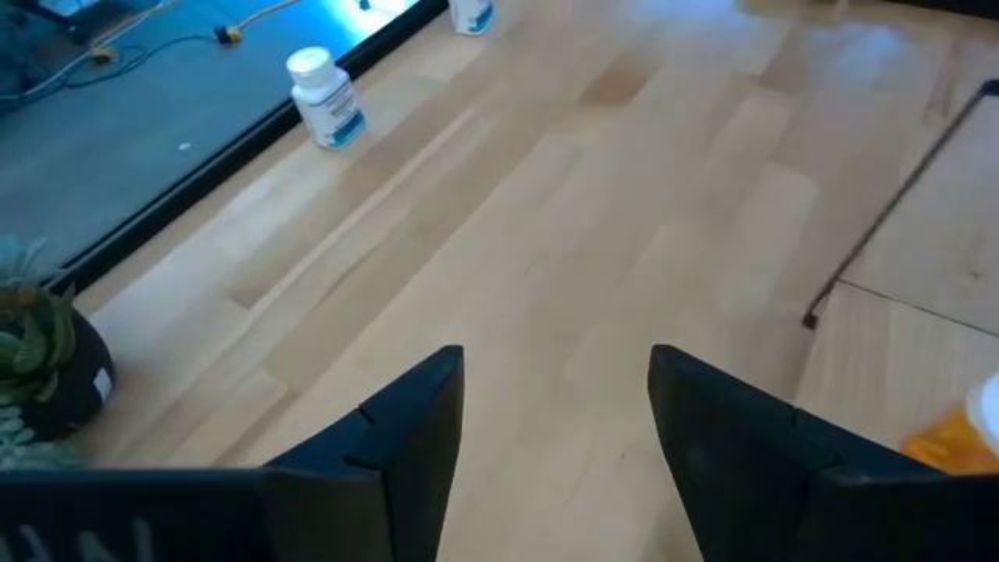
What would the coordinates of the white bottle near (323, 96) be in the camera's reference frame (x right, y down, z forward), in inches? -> (-6.5, -6.8, 18.1)
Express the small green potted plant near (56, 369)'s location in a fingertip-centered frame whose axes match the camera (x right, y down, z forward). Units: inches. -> (-11.4, 1.3, 7.9)
